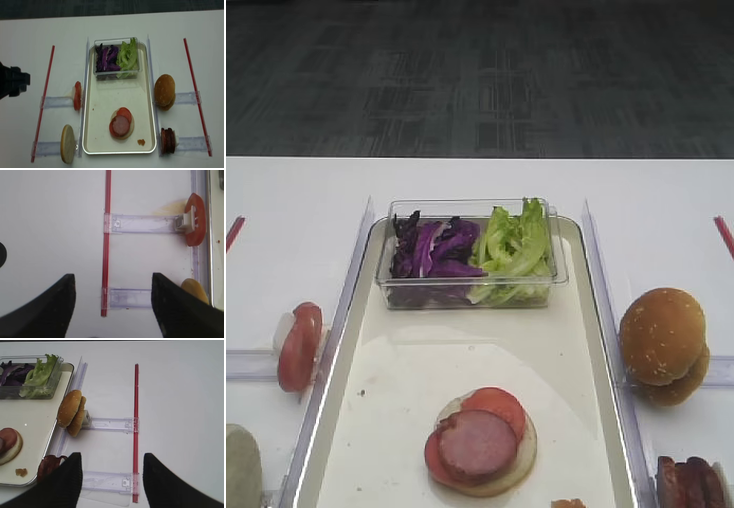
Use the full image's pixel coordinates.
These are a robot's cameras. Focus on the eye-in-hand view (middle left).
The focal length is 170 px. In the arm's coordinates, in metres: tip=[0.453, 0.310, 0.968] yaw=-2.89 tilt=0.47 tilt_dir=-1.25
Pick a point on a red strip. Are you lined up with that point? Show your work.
Red strip: at (106, 239)
Where the gripper would land: (115, 271)
Error right in the picture ≈ -0.018 m
Error up in the picture ≈ 0.060 m
Picture right, in the arm's axes = (cos(yaw), sin(yaw)) = (cos(-2.89), sin(-2.89)) = (-0.969, -0.249)
Picture up, in the arm's axes = (-sin(yaw), cos(yaw)) = (0.249, -0.969)
Move = error right × picture right + error up × picture up = -0.018 × (-0.969, -0.249) + 0.060 × (0.249, -0.969) = (0.032, -0.054) m
New position = tip + move = (0.453, 0.310) + (0.032, -0.054) = (0.485, 0.256) m
Distance to move = √(0.032² + (-0.054)²) = 0.063 m
Lined up (within 0.02 m)? 0.063 ≥ 0.02, so no
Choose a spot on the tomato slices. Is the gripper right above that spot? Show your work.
Tomato slices: at (194, 221)
Where the gripper would land: (115, 271)
Error right in the picture ≈ 0.127 m
Error up in the picture ≈ 0.082 m
Picture right, in the arm's axes = (cos(yaw), sin(yaw)) = (cos(-2.89), sin(-2.89)) = (-0.969, -0.249)
Picture up, in the arm's axes = (-sin(yaw), cos(yaw)) = (0.249, -0.969)
Move = error right × picture right + error up × picture up = 0.127 × (-0.969, -0.249) + 0.082 × (0.249, -0.969) = (-0.103, -0.111) m
New position = tip + move = (0.453, 0.310) + (-0.103, -0.111) = (0.350, 0.199) m
Distance to move = √((-0.103)² + (-0.111)²) = 0.151 m
Lined up (within 0.02 m)? 0.151 ≥ 0.02, so no
